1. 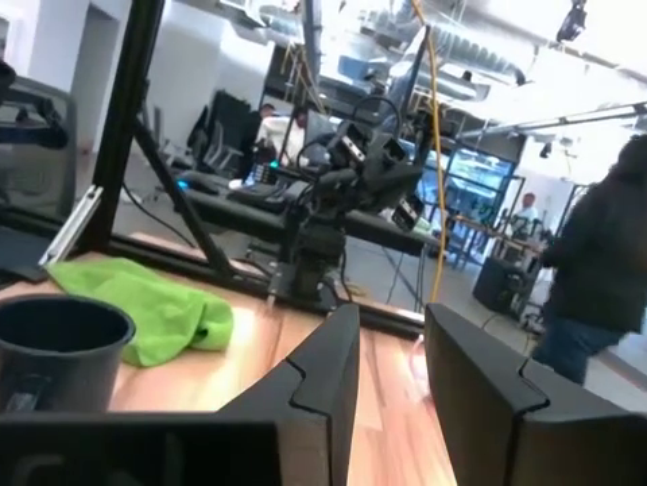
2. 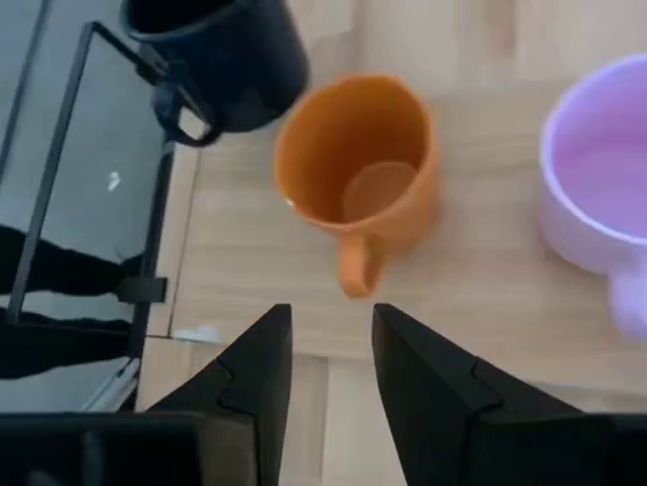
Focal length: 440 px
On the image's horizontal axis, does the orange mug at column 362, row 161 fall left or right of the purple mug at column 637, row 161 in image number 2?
Left.
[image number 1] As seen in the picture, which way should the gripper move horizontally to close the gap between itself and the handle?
Left.
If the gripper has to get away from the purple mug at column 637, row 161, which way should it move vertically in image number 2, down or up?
Down.
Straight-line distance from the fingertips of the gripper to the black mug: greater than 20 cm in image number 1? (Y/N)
Y.
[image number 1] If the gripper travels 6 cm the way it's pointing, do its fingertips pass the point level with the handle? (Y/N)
N.
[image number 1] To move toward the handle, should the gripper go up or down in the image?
Down.
